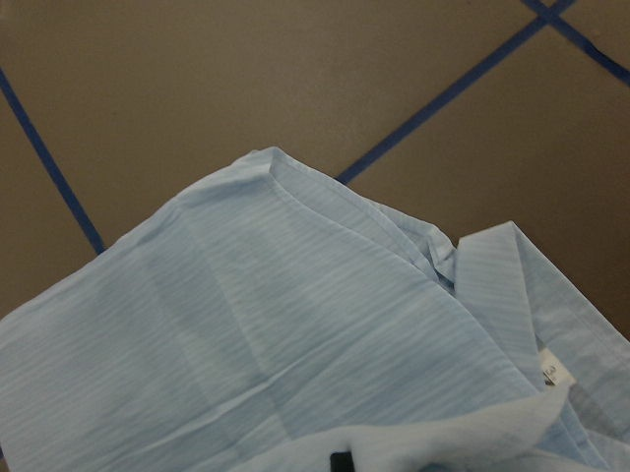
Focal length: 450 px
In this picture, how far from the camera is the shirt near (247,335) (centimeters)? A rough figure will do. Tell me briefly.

In camera coordinates, the shirt near (247,335) has a depth of 32 centimetres.

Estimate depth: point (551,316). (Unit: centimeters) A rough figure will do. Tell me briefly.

The distance from the camera to point (551,316) is 29 centimetres.

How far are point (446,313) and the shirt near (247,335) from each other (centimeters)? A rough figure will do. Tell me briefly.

The shirt near (247,335) lies at a distance from point (446,313) of about 14 centimetres.

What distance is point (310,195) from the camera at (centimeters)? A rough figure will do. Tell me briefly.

Point (310,195) sits 34 centimetres from the camera.

